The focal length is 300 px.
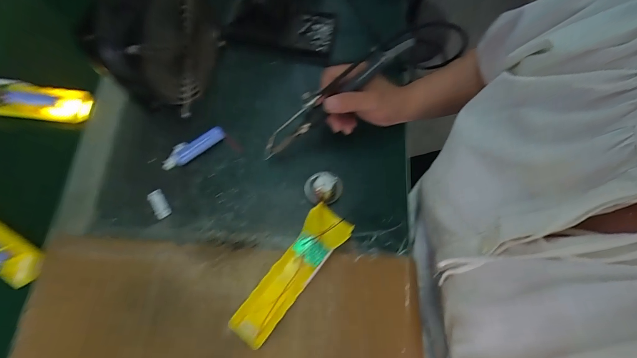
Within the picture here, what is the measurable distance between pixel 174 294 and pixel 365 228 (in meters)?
0.233

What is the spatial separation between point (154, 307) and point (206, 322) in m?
0.060

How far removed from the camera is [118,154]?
1.251 feet

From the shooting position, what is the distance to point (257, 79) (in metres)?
0.432

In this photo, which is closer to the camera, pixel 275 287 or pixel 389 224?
pixel 275 287

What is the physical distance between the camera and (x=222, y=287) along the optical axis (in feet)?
1.119

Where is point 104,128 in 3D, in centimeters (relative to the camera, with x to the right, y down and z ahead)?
(-28.7, -6.8, 40.0)

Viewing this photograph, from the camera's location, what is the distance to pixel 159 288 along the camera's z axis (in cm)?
33.6

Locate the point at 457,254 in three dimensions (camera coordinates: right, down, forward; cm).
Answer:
(12.9, 7.0, 27.5)

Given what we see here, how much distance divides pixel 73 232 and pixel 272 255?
0.232 m

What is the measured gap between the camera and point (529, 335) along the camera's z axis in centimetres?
20.8

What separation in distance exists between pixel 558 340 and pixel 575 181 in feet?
0.336

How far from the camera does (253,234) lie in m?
0.362

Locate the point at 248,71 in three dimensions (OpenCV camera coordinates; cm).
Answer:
(-10.0, -15.3, 42.6)

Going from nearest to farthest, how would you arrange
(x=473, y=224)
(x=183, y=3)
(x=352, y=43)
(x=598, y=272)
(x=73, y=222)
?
(x=598, y=272) → (x=473, y=224) → (x=183, y=3) → (x=73, y=222) → (x=352, y=43)

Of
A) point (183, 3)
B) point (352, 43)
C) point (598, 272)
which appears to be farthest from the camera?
point (352, 43)

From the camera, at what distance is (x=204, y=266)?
0.347 meters

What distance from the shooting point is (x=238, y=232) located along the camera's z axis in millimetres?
362

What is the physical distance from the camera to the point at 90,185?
1.192 ft

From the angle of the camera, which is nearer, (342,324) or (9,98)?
(342,324)

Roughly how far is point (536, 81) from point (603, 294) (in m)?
0.147

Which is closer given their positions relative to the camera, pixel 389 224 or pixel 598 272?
pixel 598 272

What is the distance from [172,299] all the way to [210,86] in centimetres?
27.2
